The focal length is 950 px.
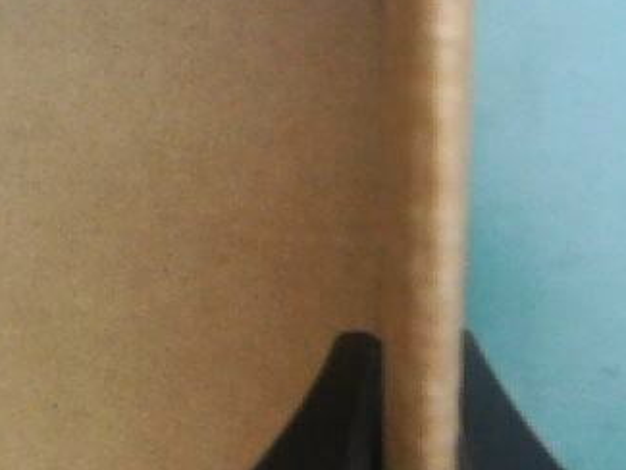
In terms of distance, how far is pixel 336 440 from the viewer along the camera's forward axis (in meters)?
0.093

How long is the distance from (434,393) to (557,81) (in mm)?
159

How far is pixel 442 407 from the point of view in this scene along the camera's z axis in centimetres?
7.8

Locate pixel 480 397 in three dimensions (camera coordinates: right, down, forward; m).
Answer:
(0.018, 0.017, 0.100)

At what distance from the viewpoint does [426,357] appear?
0.249ft

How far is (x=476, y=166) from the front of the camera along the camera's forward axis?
0.223 metres

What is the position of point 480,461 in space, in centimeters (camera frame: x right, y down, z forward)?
(1.5, 2.1, 8.9)

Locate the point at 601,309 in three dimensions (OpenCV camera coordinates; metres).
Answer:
(0.069, 0.018, 0.225)

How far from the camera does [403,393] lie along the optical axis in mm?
78

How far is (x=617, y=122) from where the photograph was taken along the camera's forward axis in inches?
8.67

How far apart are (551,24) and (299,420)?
151mm

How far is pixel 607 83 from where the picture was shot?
0.219m

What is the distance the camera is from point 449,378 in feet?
0.254

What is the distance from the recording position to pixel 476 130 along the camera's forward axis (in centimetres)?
22.2
